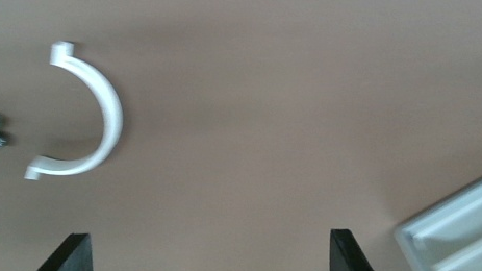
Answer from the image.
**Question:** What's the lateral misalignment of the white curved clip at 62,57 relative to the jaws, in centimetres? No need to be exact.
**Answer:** Left: 21 cm.

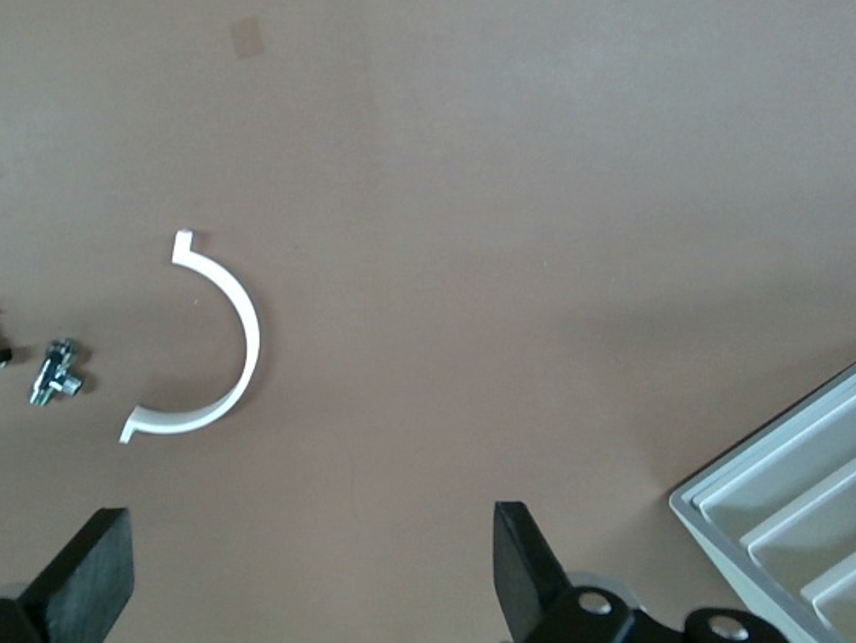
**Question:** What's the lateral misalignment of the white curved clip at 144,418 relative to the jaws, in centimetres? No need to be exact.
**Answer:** Left: 18 cm.

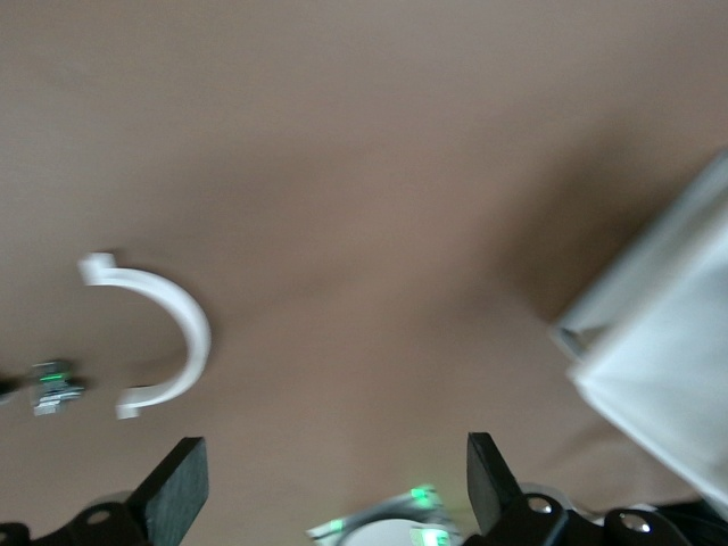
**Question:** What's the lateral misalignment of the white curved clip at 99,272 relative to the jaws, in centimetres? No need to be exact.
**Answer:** Left: 25 cm.

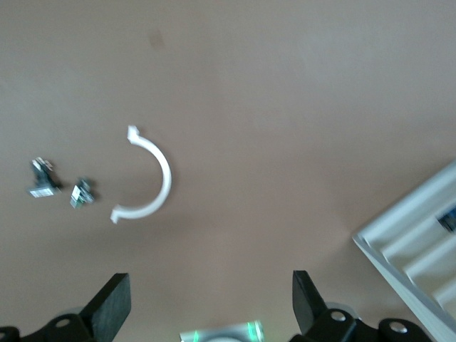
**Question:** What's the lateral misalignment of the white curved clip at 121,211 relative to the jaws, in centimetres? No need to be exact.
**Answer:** Left: 21 cm.

